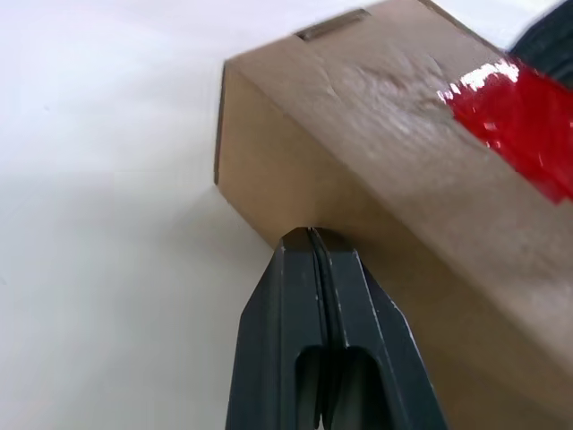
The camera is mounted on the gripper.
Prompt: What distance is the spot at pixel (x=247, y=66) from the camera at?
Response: About 3.7 inches

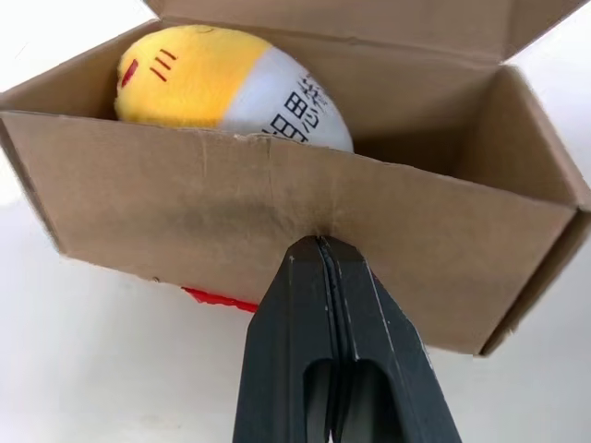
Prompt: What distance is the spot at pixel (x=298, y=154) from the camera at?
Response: About 3.4 inches

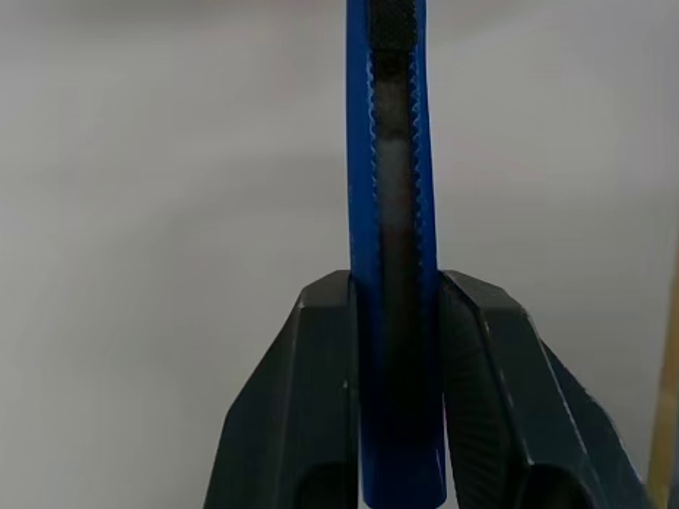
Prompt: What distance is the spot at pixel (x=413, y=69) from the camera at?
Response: About 4.0 inches

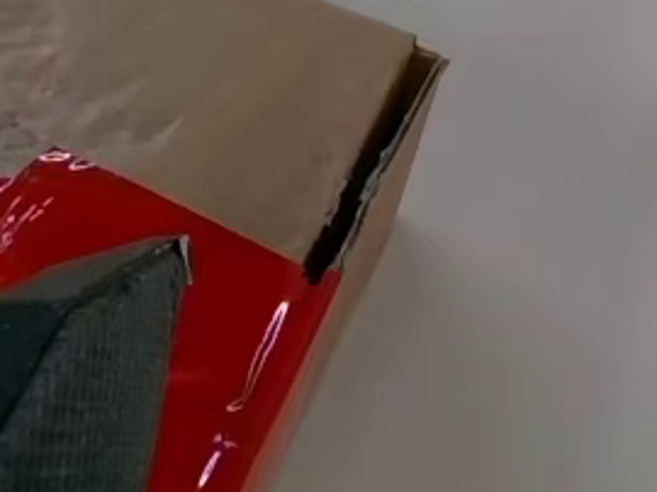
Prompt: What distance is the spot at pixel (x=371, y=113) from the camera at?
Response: About 6.3 inches

